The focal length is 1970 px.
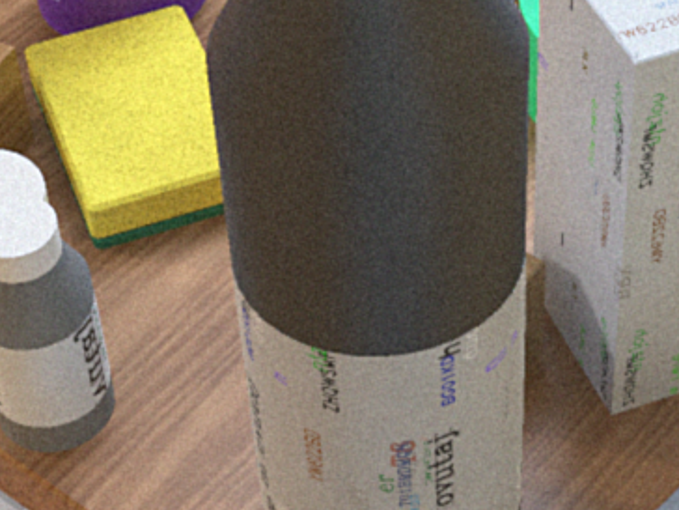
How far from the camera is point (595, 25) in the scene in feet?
2.094

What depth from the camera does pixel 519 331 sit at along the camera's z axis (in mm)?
595

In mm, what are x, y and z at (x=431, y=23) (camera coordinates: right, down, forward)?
(23, -58, 498)

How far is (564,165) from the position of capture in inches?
27.84

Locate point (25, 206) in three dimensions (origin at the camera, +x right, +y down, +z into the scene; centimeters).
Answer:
(-11.1, -1.7, 69.3)

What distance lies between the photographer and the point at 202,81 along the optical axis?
84.5cm

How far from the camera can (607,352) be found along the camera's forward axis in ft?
2.370

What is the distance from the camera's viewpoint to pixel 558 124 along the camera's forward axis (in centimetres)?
70.0

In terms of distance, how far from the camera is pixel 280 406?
0.596 meters

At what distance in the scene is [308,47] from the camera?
0.499 meters

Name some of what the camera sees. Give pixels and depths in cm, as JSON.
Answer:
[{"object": "bottle", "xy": [377, 234], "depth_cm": 52.5}, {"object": "box", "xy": [674, 142], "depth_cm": 64.8}]
